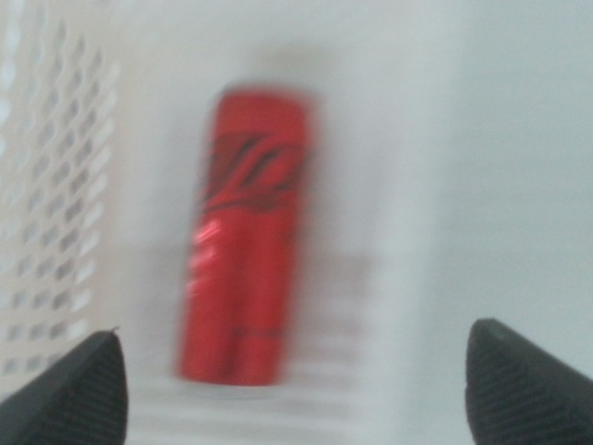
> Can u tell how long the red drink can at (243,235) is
134 mm
